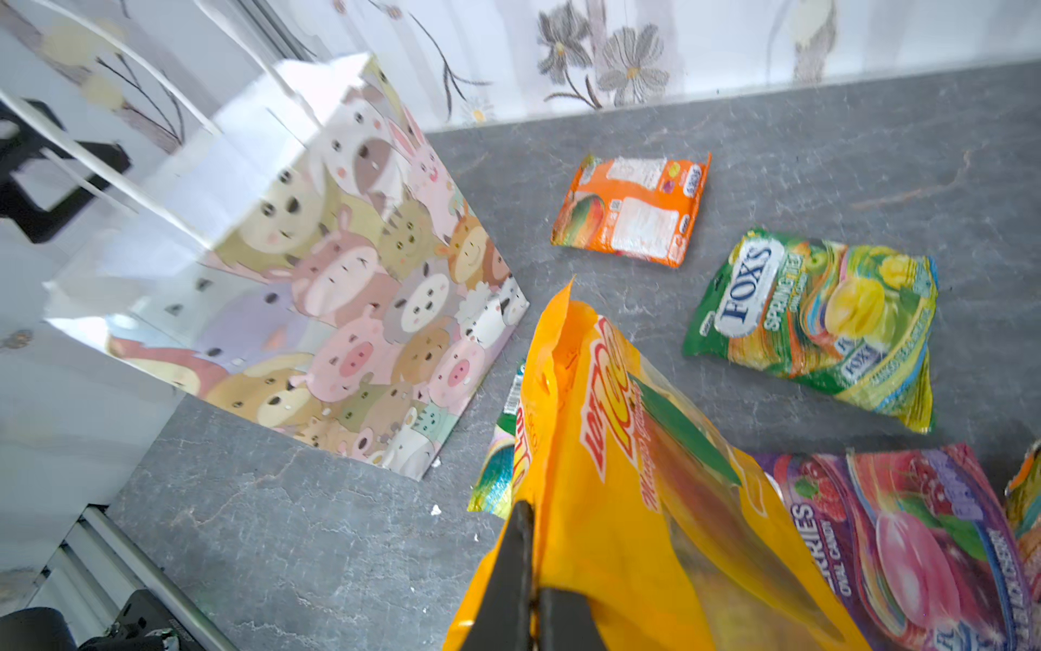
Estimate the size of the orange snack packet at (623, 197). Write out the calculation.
Physical span ~ 14.9 cm
Edges: (570, 187), (697, 211)
Span in pixels = sqrt((697 - 570)**2 + (211 - 187)**2) = 129 px
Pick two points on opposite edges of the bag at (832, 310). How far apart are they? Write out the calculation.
Physical span ~ 11.5 cm
Edges: (808, 385), (854, 246)
Span in pixels = sqrt((854 - 808)**2 + (385 - 246)**2) = 146 px
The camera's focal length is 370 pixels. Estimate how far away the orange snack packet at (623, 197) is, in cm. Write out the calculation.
Distance from the camera = focal length * physical span / span in pixels = 370 * 14.9 / 129 = 42.7 cm
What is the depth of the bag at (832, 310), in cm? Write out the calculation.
Distance from the camera = focal length * physical span / span in pixels = 370 * 11.5 / 146 = 29.1 cm
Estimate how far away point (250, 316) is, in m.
0.187
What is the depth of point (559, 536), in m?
0.074
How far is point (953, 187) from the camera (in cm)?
32.7
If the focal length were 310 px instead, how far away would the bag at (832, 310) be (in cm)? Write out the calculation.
Distance from the camera = focal length * physical span / span in pixels = 310 * 11.5 / 146 = 24.4 cm
